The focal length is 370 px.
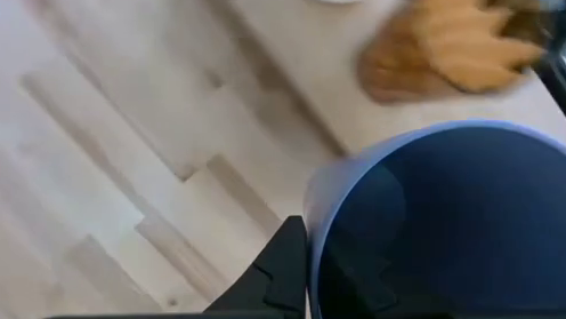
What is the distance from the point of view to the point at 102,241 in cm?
31.3

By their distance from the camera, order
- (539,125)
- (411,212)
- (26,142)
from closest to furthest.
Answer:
1. (411,212)
2. (26,142)
3. (539,125)

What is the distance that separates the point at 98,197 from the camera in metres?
0.31

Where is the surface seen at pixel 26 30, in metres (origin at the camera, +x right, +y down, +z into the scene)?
(-0.211, -0.106, 0.305)

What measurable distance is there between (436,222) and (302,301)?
0.11m

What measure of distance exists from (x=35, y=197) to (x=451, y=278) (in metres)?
0.31

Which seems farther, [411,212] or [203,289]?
[203,289]

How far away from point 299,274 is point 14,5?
355 mm

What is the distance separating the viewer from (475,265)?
0.439 ft

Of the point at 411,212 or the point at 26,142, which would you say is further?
the point at 26,142

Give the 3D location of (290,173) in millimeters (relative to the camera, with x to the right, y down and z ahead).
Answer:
(7, 13, 349)

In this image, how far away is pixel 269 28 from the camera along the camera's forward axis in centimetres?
30.1

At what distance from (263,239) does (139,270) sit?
0.363 feet

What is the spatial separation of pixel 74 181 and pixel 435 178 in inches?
11.32

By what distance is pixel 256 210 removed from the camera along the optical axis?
34.1 cm

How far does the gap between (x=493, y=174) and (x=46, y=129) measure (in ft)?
1.07

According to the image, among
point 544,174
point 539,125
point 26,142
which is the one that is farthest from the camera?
point 539,125

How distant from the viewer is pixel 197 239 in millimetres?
330

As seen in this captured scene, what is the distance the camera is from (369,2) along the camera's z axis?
0.32 m

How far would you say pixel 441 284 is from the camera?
14.2cm

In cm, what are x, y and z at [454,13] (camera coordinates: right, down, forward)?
(10.6, -9.0, 23.0)

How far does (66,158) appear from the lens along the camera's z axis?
30.9 centimetres
